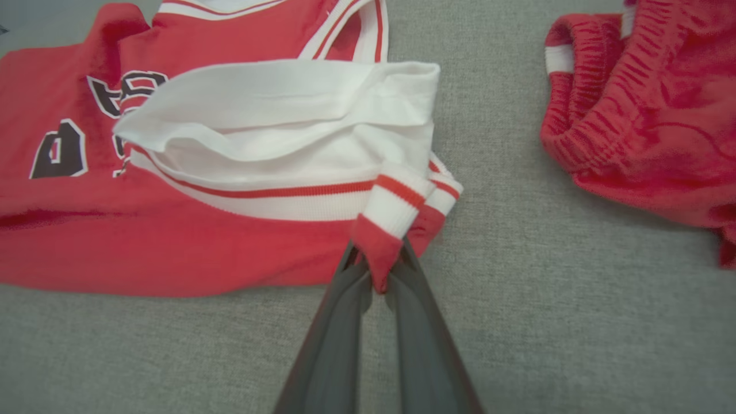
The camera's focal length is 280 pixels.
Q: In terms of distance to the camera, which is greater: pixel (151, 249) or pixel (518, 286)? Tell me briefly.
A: I think pixel (151, 249).
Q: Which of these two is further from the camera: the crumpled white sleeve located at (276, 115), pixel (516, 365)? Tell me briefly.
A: The crumpled white sleeve located at (276, 115) is farther.
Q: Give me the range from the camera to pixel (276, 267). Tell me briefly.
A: 129 millimeters from the camera.
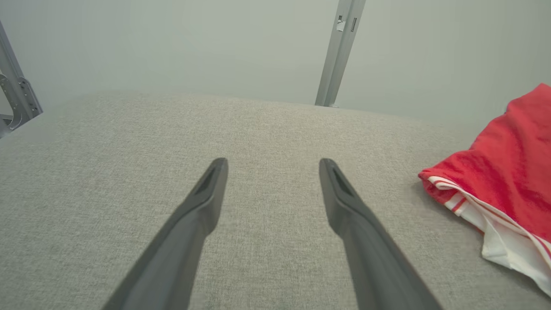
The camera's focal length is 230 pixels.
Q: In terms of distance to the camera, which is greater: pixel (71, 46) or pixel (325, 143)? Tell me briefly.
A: I think pixel (71, 46).
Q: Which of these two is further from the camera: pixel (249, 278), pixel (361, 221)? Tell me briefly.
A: Pixel (249, 278) is farther.
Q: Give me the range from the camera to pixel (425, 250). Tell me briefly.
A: 207 millimeters from the camera.
